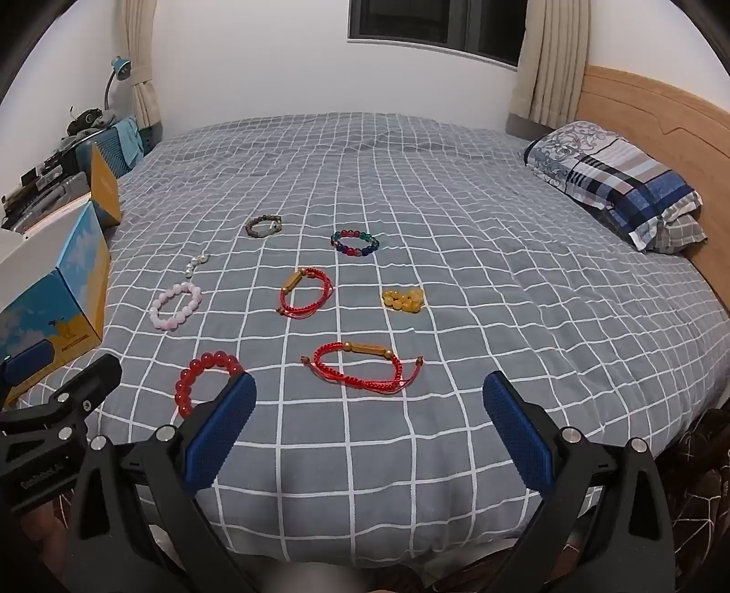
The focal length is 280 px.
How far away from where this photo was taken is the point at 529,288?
0.338 metres

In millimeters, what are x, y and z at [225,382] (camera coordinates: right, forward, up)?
(-130, 215, -75)

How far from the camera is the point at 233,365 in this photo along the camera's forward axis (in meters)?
0.225

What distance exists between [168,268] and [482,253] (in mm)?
453

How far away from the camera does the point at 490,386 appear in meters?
0.104

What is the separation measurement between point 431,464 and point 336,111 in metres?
1.289

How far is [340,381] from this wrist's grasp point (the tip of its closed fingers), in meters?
0.099

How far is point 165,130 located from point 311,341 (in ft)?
4.901

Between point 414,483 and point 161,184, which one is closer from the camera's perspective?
point 414,483

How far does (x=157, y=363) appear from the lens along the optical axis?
21.5cm

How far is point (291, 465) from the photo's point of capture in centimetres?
16.5

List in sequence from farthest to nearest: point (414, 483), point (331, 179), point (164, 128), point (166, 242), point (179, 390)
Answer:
point (164, 128), point (331, 179), point (166, 242), point (179, 390), point (414, 483)

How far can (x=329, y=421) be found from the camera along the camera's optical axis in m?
0.192

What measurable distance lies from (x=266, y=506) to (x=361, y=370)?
5.34 inches

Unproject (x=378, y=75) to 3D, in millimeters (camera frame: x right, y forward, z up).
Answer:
(22, 930, 952)

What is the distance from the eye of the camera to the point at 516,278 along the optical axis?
35.7cm

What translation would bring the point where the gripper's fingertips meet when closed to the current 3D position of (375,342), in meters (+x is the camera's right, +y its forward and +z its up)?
(0.001, 0.128, -0.005)

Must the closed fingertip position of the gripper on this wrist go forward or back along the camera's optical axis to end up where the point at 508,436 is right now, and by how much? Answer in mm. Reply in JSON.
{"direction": "back", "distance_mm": 46}

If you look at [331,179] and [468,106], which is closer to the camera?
[331,179]

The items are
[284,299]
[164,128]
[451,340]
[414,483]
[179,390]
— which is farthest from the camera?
[164,128]

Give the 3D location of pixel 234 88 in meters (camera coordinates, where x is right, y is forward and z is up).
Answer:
(-0.618, 0.886, 0.936)

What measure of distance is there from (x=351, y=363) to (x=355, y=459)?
84 millimetres

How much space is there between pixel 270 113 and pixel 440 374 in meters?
1.281

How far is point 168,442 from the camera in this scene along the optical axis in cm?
5.7

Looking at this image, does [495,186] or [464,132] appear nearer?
[495,186]

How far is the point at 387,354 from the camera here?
243 mm

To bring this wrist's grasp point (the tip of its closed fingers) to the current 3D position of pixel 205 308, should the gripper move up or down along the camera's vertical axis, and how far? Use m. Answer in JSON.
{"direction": "up", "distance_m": 0.024}
